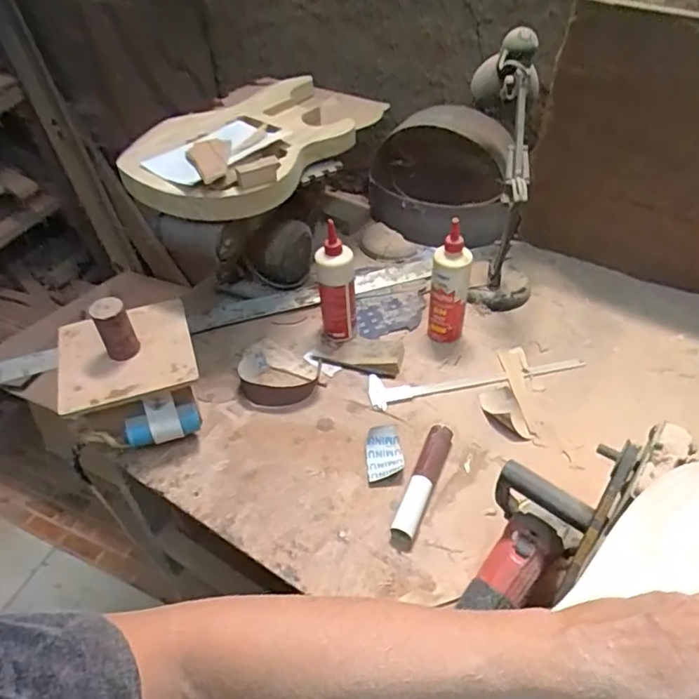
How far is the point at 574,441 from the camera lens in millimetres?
866

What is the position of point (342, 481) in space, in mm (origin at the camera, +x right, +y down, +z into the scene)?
(-10, 199, 829)

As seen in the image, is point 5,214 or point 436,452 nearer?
point 436,452

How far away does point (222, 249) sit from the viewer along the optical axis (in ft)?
2.827

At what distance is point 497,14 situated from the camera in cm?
107.9

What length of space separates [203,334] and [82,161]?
877 millimetres

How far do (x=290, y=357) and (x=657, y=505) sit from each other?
26.36 inches

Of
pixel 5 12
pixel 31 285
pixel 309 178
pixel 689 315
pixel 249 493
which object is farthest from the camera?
pixel 31 285

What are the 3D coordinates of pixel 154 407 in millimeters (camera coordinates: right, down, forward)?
(-292, 87, 819)

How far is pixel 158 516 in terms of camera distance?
122.4 centimetres

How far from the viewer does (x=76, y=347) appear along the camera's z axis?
2.758 ft

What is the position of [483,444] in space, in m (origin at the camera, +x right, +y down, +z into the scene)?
(0.213, 0.151, 0.866)

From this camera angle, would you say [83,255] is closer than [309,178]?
No

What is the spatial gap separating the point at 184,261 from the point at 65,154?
17.20 inches

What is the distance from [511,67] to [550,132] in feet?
0.625

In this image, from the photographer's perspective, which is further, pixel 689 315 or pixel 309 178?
pixel 689 315

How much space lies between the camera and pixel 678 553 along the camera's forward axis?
0.429m

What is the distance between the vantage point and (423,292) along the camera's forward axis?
3.662ft

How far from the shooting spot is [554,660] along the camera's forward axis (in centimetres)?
32.6

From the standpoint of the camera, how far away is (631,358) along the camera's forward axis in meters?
0.983

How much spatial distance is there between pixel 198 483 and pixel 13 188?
3.673 feet

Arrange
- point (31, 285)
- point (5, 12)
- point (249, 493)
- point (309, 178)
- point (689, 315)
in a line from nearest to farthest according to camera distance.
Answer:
point (249, 493), point (309, 178), point (689, 315), point (5, 12), point (31, 285)

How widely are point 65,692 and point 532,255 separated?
1160 millimetres
